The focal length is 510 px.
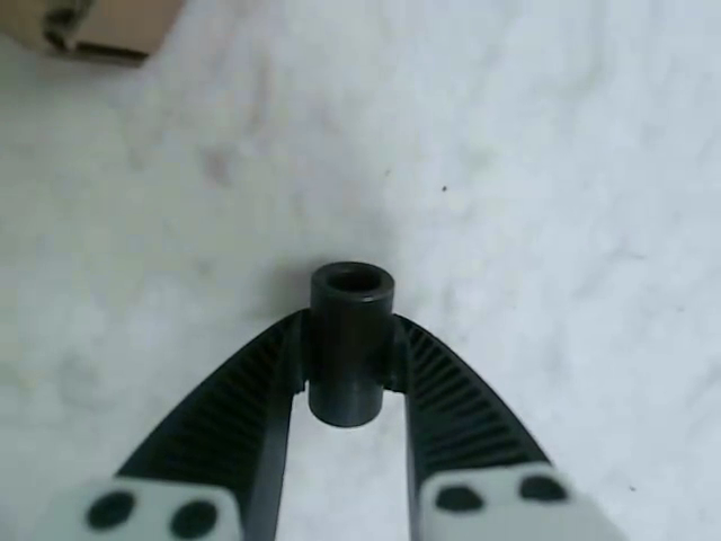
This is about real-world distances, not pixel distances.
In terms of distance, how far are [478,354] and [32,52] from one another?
0.402 ft

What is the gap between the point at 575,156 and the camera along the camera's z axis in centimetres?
11.6

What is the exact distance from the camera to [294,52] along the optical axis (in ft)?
0.35

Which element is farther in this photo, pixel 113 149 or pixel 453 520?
pixel 113 149

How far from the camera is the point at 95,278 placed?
0.12 meters

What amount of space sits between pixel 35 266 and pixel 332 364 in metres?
0.07

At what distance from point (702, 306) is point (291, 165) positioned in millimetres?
108

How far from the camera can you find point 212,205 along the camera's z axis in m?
0.12

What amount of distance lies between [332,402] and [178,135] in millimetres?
69

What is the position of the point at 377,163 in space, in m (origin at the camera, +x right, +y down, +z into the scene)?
(0.005, -0.022, 0.115)

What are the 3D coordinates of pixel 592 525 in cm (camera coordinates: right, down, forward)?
(3.3, 3.6, 7.0)

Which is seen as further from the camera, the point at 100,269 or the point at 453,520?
the point at 100,269

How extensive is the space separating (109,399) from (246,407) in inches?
2.30

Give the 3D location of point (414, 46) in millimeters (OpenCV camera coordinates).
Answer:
(13, -45, 108)

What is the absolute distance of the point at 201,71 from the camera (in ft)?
0.36

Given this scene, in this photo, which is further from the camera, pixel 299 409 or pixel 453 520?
pixel 299 409

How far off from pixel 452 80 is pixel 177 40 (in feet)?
0.19

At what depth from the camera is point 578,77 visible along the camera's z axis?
0.11m

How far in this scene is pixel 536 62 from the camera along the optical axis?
10.9 centimetres

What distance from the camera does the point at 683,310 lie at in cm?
12.9

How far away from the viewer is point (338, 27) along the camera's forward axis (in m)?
0.11
